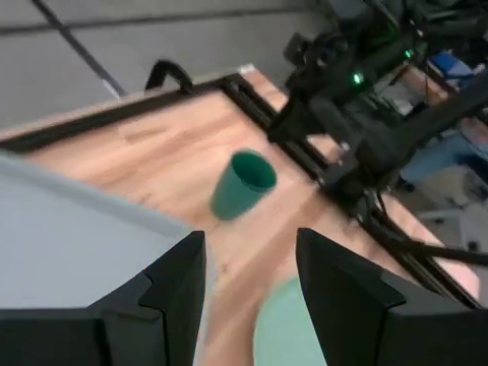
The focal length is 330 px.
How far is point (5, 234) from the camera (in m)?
0.38
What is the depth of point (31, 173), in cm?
42.1
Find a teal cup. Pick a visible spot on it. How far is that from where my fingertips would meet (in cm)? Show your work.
Where the fingertips would meet: pixel (250, 244), depth: about 11.0 cm
Teal cup: pixel (231, 189), depth: about 47.6 cm
Ahead = object depth - fingertip depth = 47.6 - 11.0 = 36.6 cm
Right of the fingertips: about 0.7 cm
Down from the fingertips: about -1.5 cm
Distance = sqrt(ahead^2 + right^2 + down^2) = sqrt(36.6^2 + 0.7^2 + (-1.5)^2) = 36.6 cm
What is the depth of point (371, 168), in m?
0.62
